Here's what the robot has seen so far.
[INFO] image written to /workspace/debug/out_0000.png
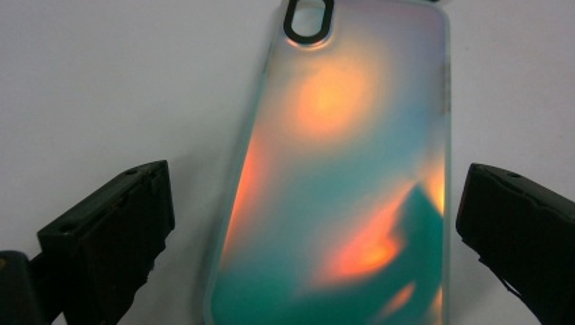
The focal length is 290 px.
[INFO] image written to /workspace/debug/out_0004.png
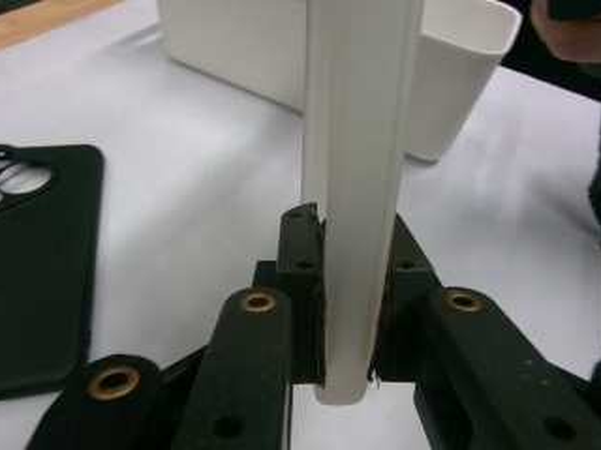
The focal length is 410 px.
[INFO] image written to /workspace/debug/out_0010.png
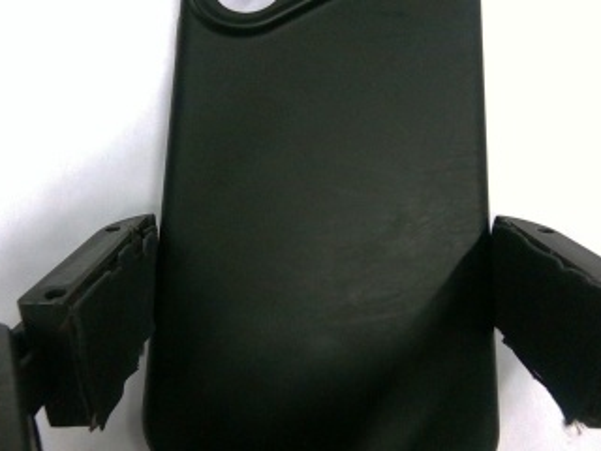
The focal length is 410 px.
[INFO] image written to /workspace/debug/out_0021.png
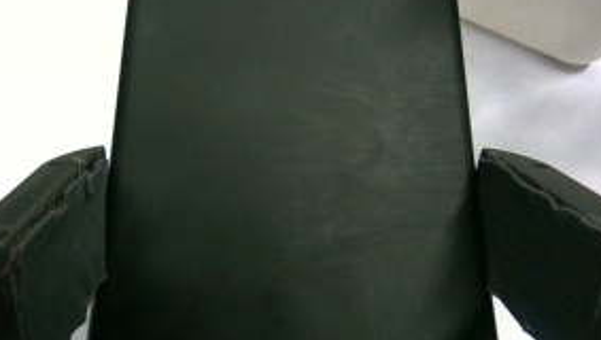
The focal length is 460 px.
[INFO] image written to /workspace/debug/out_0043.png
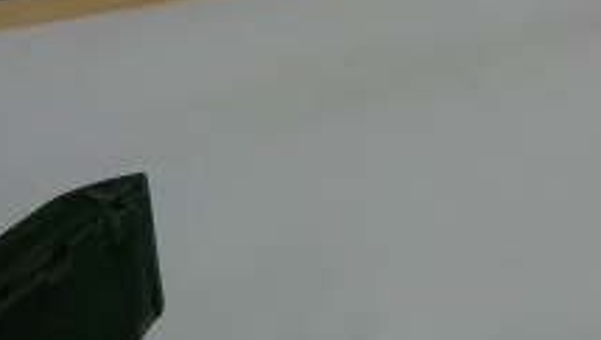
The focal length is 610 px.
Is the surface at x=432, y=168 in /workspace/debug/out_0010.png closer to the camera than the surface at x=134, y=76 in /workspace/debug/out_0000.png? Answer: yes
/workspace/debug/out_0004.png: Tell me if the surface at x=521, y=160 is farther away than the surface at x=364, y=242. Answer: yes
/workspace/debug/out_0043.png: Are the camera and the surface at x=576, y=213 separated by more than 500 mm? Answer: no
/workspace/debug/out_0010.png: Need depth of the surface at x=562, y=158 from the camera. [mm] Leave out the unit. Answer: 135
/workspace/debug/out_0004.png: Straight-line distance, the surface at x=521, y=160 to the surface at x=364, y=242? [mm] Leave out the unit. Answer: 330
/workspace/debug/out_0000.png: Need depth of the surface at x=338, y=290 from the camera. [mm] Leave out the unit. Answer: 97
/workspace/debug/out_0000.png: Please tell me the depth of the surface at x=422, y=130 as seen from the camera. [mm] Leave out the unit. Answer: 117
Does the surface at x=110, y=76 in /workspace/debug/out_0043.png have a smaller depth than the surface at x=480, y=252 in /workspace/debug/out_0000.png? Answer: no
